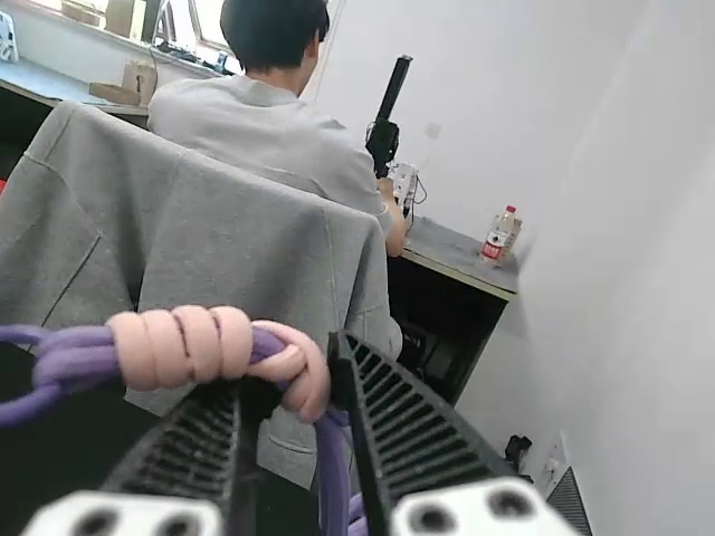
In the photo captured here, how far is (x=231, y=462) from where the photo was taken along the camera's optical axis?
0.301 ft

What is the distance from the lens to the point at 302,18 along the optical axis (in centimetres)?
85.5

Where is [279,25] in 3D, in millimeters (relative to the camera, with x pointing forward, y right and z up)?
(845, -116, 395)

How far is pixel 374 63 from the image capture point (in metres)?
1.922

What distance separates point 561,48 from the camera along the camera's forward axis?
1.776 m

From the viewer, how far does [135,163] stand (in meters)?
0.609

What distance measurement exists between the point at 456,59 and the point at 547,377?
45.56 inches

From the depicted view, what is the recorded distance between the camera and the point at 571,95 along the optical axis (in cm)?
180.3

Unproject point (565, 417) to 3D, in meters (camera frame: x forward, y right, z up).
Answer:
(1.347, 0.572, -0.409)

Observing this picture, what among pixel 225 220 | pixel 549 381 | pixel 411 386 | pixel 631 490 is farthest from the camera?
pixel 549 381

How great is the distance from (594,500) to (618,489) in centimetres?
8.9

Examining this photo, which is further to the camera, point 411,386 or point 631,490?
point 631,490

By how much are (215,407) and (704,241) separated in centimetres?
118.3

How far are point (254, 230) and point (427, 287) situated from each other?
1.233m

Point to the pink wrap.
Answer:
(191, 347)

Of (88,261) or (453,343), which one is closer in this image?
(88,261)

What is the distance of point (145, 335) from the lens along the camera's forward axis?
0.103 meters

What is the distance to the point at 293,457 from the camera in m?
0.671
